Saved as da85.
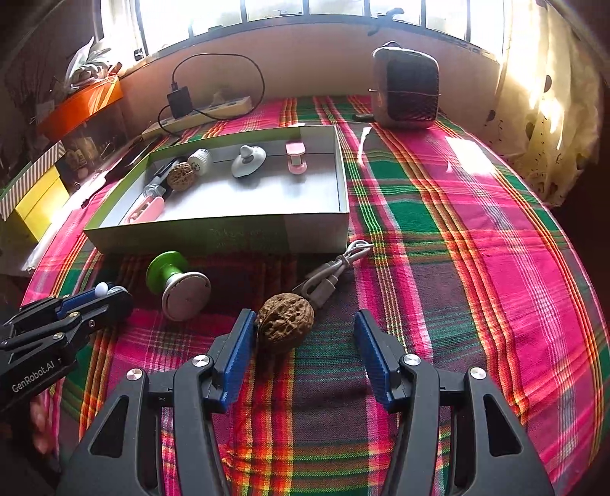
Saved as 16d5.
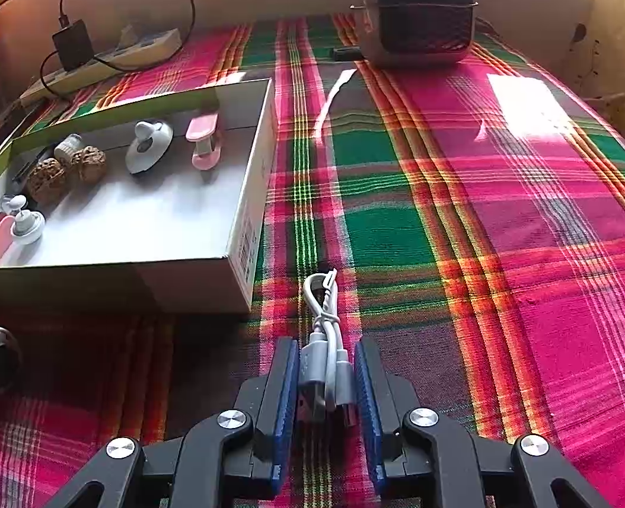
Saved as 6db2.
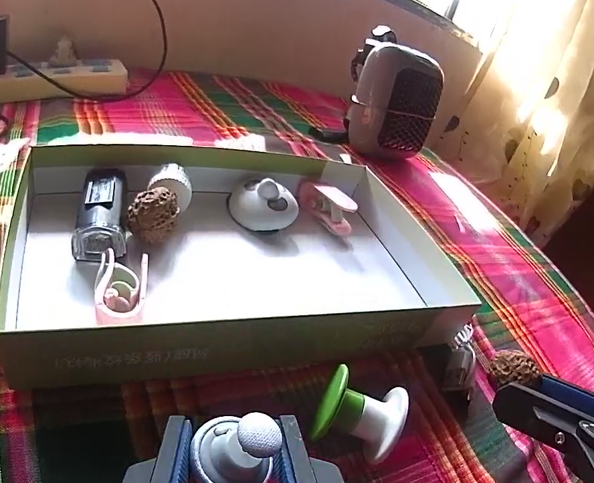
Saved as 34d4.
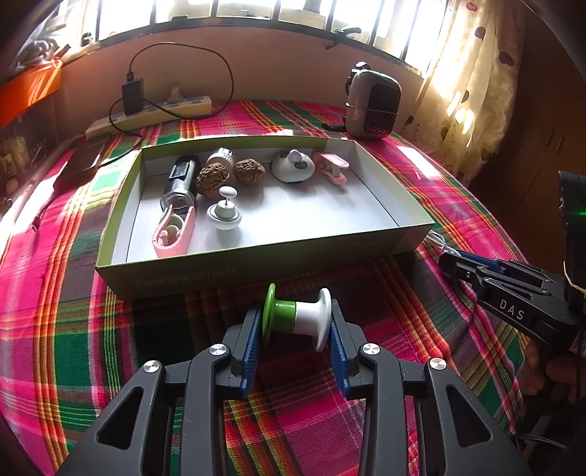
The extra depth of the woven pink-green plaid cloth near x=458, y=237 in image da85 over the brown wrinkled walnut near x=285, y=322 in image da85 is 0.052 m.
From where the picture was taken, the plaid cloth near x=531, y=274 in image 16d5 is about 0.145 m away.
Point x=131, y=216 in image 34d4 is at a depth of 0.146 m.
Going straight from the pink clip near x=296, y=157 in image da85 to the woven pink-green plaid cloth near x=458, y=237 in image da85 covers 0.161 m.
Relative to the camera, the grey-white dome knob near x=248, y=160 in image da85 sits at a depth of 0.214 m.
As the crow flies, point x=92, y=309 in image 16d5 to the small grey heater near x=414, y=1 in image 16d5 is 0.320 m.
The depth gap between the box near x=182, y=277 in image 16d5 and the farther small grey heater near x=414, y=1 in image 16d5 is 0.120 m.
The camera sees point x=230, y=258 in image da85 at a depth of 0.162 m.
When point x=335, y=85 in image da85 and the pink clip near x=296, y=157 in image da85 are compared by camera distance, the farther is point x=335, y=85 in image da85.
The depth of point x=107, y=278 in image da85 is 0.159 m.
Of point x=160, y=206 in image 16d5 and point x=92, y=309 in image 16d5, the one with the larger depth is point x=160, y=206 in image 16d5.
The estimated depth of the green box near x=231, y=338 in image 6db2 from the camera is 0.153 m.
